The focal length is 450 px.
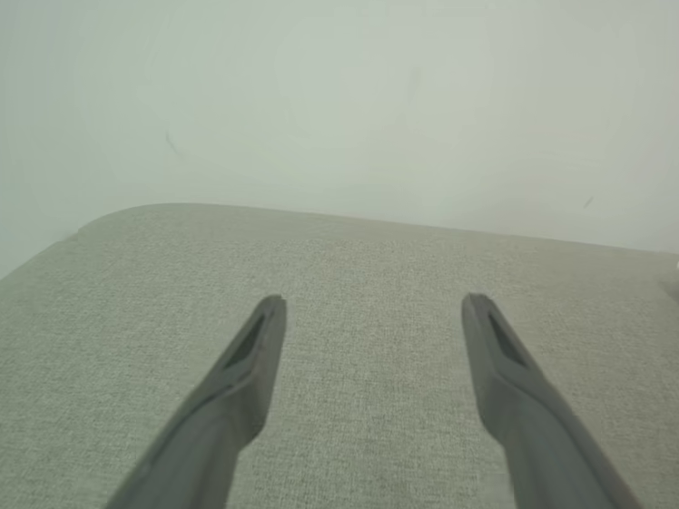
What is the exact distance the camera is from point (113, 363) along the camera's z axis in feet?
0.849

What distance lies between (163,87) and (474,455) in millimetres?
586

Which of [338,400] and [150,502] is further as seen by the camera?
[338,400]

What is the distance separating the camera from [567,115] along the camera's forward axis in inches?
21.87

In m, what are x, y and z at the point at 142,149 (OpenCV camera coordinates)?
(-0.271, -0.144, 0.638)

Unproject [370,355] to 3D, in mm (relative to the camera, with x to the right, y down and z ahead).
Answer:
(19, 62, 263)

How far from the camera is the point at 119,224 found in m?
0.446

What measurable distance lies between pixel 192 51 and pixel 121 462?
1.716 feet

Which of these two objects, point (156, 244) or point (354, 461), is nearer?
point (354, 461)

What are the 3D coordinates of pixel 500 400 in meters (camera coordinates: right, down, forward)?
(0.031, 0.028, 0.082)

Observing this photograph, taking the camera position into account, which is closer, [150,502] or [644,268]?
[150,502]

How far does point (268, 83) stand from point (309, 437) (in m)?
0.489

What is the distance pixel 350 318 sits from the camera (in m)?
0.294

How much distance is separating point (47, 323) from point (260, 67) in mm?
409

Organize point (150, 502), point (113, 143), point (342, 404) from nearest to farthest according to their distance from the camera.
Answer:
1. point (150, 502)
2. point (342, 404)
3. point (113, 143)

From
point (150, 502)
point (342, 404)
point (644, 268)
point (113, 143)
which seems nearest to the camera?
point (150, 502)

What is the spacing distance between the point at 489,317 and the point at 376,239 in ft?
1.046

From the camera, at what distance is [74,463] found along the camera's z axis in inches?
7.90

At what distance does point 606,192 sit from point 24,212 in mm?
857

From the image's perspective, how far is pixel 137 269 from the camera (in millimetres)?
356

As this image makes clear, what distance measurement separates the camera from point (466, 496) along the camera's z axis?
187mm

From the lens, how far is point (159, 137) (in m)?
0.629

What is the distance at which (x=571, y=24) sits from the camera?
0.517 meters
